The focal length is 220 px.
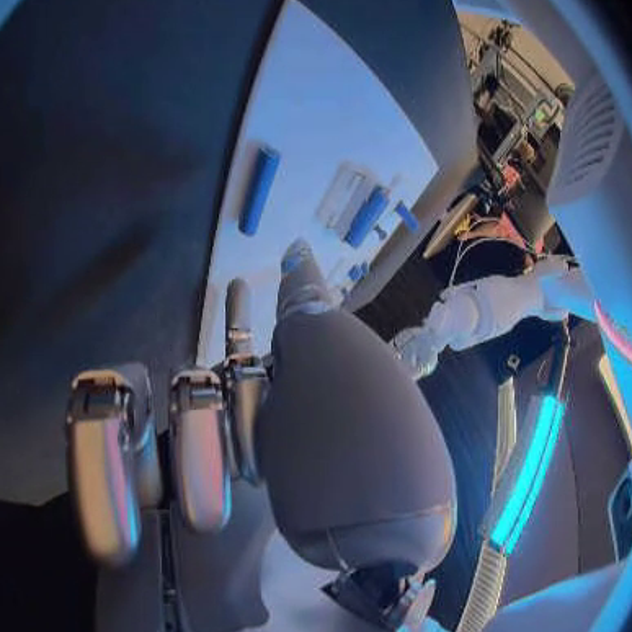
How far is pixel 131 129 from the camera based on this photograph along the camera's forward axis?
6.3cm

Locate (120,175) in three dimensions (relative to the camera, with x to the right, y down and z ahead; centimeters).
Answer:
(-9.0, -5.8, 7.1)

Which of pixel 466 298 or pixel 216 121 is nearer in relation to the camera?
pixel 216 121

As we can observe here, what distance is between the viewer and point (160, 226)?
0.11 metres

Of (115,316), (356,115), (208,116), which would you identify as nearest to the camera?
(208,116)

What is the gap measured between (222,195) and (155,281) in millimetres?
68

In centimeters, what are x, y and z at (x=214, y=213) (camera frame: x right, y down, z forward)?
(-6.6, -5.7, 13.3)

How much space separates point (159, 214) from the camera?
102mm

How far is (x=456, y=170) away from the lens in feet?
1.43

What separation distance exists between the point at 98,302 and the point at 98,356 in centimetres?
5.0

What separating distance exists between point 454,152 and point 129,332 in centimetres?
54.4

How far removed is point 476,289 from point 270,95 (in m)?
0.51

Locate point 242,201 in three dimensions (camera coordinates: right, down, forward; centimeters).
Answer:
(-4.9, -6.4, 14.0)

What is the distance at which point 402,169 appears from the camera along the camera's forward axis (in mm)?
264

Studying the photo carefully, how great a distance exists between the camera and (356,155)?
18.9 centimetres

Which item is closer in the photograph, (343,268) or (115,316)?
(115,316)

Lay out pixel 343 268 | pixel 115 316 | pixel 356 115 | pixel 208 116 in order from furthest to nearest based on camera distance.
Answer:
pixel 343 268 → pixel 356 115 → pixel 115 316 → pixel 208 116

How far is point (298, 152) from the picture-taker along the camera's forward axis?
0.14 meters

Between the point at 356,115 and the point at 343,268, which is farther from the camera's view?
the point at 343,268

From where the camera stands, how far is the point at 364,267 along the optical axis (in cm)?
43.0

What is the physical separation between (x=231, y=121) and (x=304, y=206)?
0.328 feet

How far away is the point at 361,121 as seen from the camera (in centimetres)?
16.1

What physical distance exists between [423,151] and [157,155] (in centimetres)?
32.1
